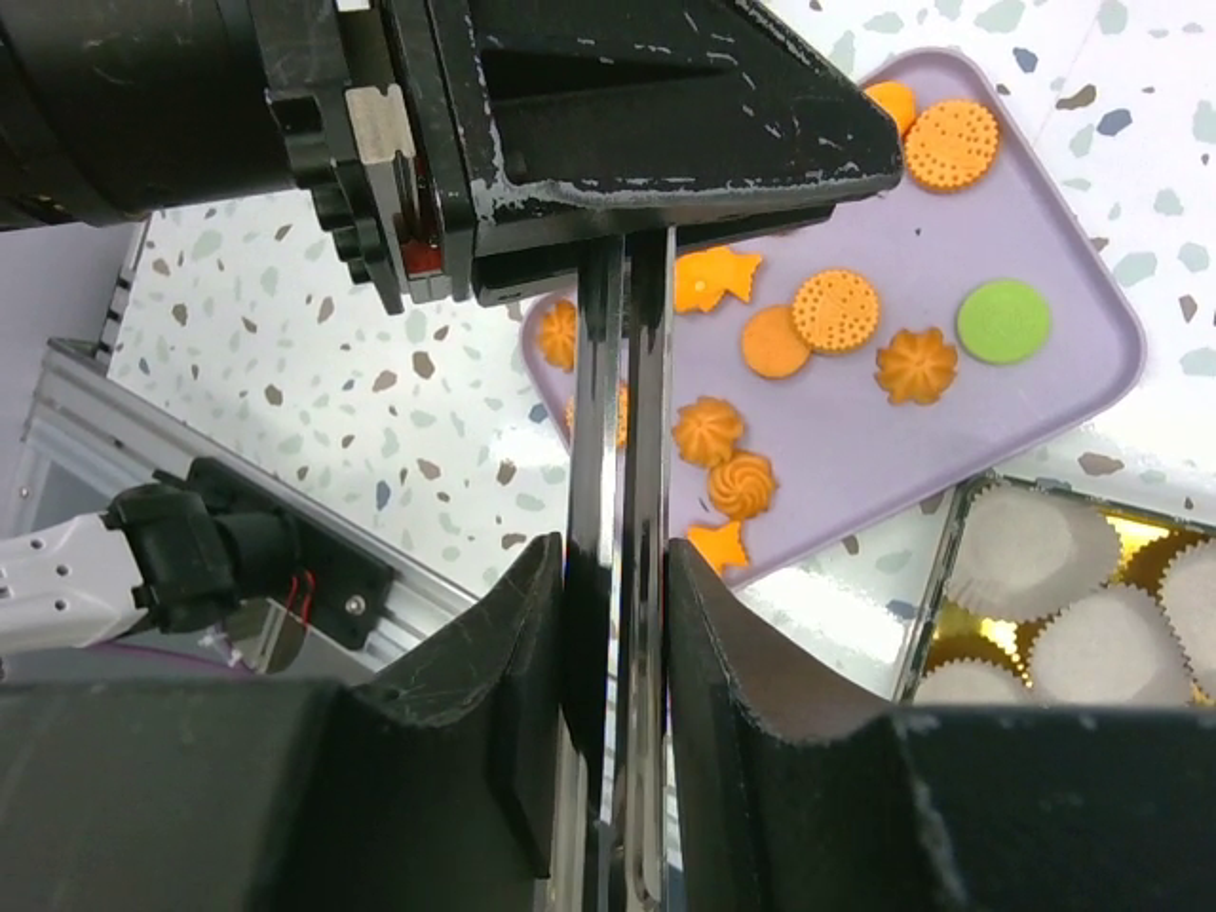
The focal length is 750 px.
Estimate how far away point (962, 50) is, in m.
0.404
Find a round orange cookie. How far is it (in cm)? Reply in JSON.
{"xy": [952, 143], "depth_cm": 39.5}
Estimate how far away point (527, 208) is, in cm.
10.4
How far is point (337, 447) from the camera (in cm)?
54.9
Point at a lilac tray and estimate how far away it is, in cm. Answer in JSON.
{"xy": [855, 456], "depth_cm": 42.8}
